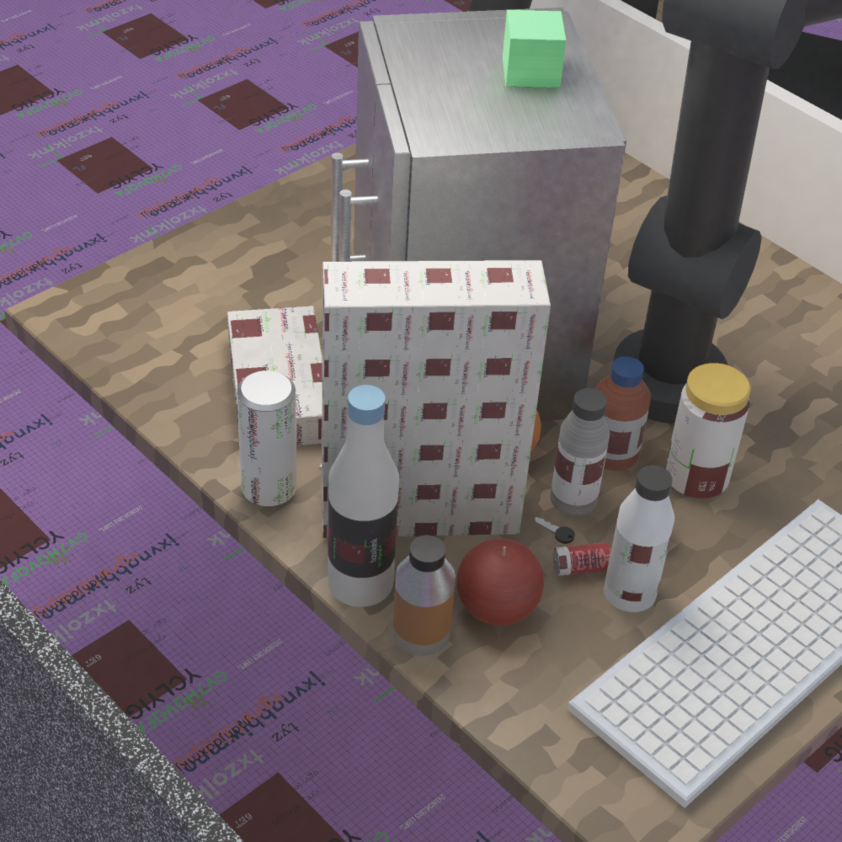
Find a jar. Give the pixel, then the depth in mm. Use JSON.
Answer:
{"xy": [708, 430], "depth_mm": 1471}

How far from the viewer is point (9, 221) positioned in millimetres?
2797

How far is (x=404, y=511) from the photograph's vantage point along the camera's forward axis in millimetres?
1463

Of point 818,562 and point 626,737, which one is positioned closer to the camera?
point 626,737

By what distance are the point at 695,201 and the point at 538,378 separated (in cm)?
23.7

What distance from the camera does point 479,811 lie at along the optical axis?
6.515 ft

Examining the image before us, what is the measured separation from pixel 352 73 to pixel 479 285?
1.980 metres

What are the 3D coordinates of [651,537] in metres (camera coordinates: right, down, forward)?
(0.198, 0.100, 1.365)

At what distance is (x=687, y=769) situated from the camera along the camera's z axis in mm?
1298

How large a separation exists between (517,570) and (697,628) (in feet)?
0.569

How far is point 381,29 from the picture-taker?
4.936 ft

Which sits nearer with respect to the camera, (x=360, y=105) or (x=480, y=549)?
(x=480, y=549)

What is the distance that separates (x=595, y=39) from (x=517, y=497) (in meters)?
0.705

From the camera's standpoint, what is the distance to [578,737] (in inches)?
52.58

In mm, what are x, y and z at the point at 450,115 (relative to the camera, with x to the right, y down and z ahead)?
(26, -271, 1404)

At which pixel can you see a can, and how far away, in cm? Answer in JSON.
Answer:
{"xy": [267, 438], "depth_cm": 143.7}

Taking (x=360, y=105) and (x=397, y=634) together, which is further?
(x=360, y=105)

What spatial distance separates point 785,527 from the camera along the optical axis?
1501 millimetres

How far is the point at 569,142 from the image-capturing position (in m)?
1.382
